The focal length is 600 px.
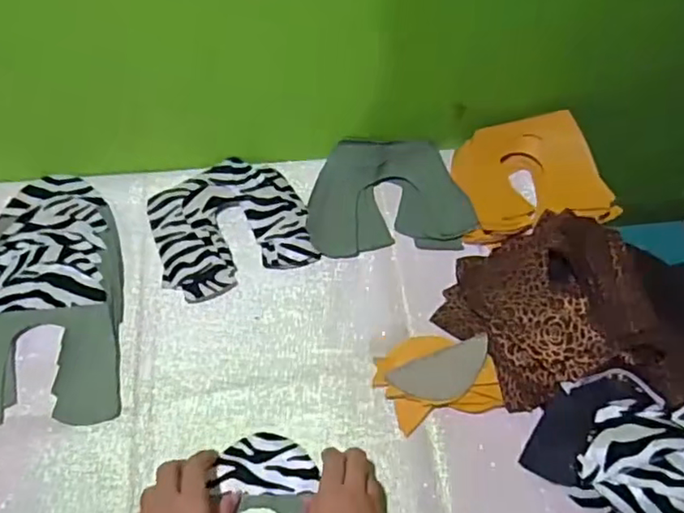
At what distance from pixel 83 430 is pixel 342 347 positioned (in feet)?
0.806

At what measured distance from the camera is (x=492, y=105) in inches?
29.17

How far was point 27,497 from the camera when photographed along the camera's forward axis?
1.703 ft

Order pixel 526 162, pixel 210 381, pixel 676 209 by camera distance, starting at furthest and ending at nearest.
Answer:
pixel 676 209, pixel 526 162, pixel 210 381

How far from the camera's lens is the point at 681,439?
52.3 cm

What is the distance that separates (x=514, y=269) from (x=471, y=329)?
0.080 m

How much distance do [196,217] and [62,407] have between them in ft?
0.748

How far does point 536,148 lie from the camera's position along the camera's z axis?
0.678 meters

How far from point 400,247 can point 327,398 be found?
0.185m

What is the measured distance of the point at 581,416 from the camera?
0.553 metres

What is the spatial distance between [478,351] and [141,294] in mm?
342

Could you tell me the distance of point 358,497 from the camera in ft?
1.547

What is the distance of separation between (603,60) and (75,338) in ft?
2.132

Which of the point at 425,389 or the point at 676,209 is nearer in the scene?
the point at 425,389

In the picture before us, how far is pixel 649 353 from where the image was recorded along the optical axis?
550 mm

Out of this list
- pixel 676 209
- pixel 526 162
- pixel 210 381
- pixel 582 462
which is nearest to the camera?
pixel 582 462

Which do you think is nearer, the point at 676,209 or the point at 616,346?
the point at 616,346

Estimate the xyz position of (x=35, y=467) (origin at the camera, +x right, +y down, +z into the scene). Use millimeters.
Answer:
(-265, 181, 532)

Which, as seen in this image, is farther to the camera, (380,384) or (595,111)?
(595,111)

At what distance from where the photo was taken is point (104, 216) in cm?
66.5

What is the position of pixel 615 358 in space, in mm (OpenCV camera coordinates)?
(255, 94, 565)

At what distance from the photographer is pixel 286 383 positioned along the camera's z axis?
583 mm

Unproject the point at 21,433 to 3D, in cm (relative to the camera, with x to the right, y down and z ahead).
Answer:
(-28.6, 15.7, 54.7)
